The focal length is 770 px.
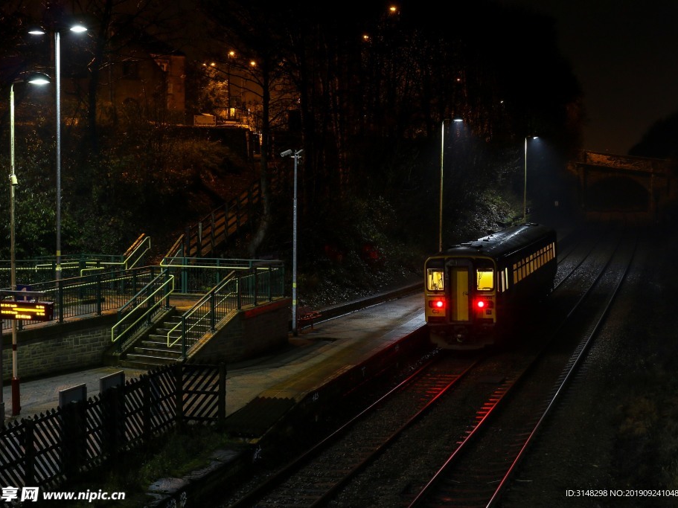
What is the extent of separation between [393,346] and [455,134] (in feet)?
110

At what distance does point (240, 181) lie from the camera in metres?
41.2

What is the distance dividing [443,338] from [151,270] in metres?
8.11

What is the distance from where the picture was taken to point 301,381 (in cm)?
1665

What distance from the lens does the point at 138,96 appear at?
46.0m

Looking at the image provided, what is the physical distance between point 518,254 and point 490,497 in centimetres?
1282

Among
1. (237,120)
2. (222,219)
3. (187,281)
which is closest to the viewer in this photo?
(187,281)

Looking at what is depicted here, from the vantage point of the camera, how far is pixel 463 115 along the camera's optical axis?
178ft

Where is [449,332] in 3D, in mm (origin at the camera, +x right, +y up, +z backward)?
(3004, -2117, -20806)

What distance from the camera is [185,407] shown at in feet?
46.0

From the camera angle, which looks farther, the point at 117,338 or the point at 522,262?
the point at 522,262

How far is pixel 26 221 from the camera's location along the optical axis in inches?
1016

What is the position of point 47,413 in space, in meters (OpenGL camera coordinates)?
(-3.78, -2.06, -10.03)

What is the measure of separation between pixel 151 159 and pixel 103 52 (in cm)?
485

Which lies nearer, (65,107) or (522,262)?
(522,262)

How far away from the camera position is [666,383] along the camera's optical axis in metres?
16.0

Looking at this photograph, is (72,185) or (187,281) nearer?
(187,281)

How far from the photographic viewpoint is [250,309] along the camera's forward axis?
19.4 meters

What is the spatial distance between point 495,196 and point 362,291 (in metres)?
31.6

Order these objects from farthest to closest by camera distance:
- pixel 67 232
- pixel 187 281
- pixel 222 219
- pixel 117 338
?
1. pixel 222 219
2. pixel 67 232
3. pixel 187 281
4. pixel 117 338

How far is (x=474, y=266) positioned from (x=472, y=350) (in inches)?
128

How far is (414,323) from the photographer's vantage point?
24439 millimetres

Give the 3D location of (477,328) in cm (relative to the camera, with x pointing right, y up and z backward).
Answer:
(367, -197, -2034)
